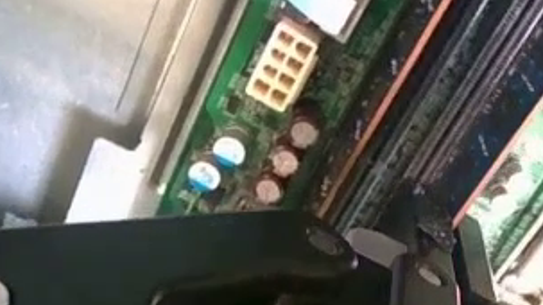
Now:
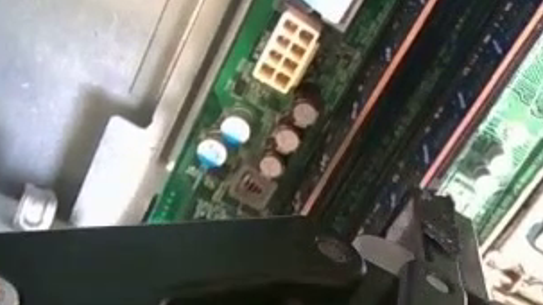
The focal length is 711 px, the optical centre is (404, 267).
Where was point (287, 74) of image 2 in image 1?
[283, 90]
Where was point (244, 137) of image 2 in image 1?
[239, 158]
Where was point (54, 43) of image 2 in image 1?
[34, 60]
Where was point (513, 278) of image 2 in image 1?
[533, 304]
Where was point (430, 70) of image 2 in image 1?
[441, 83]
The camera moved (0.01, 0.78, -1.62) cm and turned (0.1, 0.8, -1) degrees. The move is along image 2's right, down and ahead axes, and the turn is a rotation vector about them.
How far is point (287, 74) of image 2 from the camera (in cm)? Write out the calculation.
In image 1: (283, 90)
Lens distortion: small
Corrected for the turn = (283, 90) rotated by (-0.1, -0.8, 1) degrees = (276, 89)
Disparity in y = 89 - 74 = 15 px
Pixels from centre = 89 - 267 = -178 px
Depth = (focal length * move down - pixels from centre * move ahead) / disparity = (711 * 0.78 - (-178) * (-1.62)) / 15 = (554.58 - 288.36) / 15 = 266.22 / 15 = 17.7 cm
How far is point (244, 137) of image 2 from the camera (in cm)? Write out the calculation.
In image 1: (239, 158)
Lens distortion: small
Corrected for the turn = (239, 158) rotated by (-0.1, -0.8, 1) degrees = (230, 156)
Disparity in y = 156 - 137 = 19 px
Pixels from centre = 156 - 267 = -111 px
Depth = (focal length * move down - pixels from centre * move ahead) / disparity = (711 * 0.78 - (-111) * (-1.62)) / 19 = (554.58 - 179.82) / 19 = 374.76 / 19 = 19.7 cm
